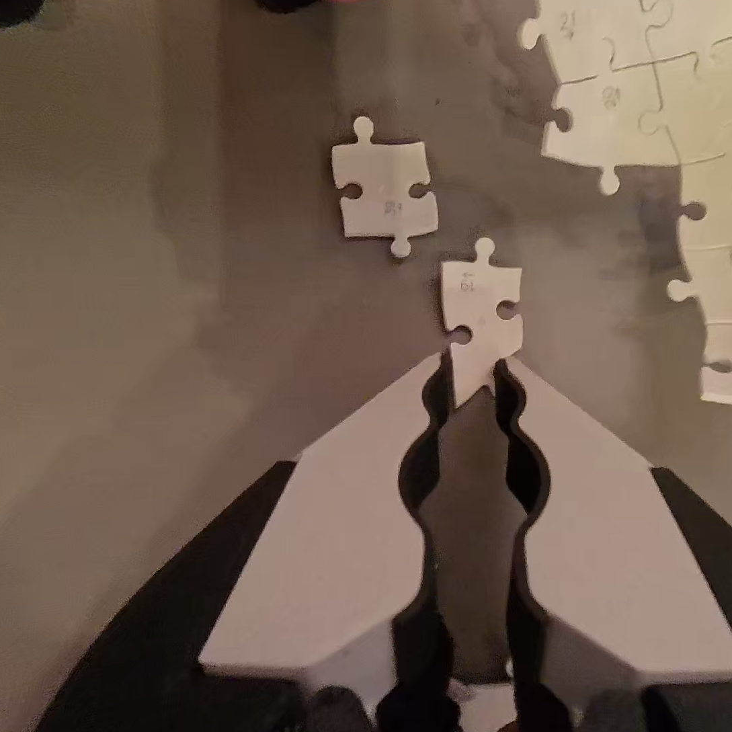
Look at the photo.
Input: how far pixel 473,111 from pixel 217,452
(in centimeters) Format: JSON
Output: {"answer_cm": 12.3}
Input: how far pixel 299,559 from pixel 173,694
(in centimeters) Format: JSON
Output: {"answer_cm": 2.2}
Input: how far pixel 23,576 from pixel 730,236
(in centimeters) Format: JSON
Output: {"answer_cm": 20.3}
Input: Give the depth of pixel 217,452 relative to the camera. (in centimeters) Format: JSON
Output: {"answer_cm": 15.6}
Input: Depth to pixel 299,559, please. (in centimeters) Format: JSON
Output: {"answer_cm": 7.8}
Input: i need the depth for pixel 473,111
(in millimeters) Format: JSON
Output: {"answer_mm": 166}
